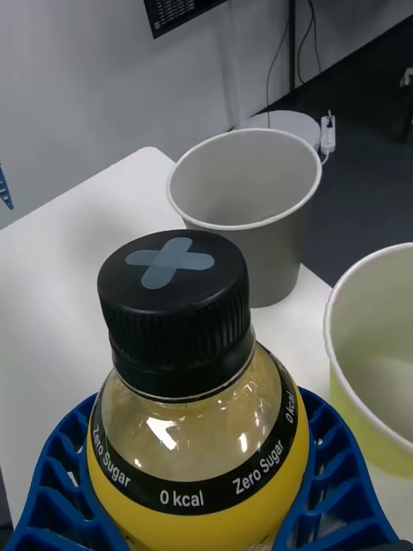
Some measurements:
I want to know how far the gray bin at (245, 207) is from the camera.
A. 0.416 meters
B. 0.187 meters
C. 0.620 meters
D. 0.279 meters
C

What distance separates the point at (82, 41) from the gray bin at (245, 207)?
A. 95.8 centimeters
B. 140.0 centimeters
B

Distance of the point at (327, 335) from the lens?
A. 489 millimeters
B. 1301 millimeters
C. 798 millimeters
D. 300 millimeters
D

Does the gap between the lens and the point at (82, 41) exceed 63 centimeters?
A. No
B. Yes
B

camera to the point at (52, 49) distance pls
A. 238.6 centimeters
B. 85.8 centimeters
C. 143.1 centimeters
C

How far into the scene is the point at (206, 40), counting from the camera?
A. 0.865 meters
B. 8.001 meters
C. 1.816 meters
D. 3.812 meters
C

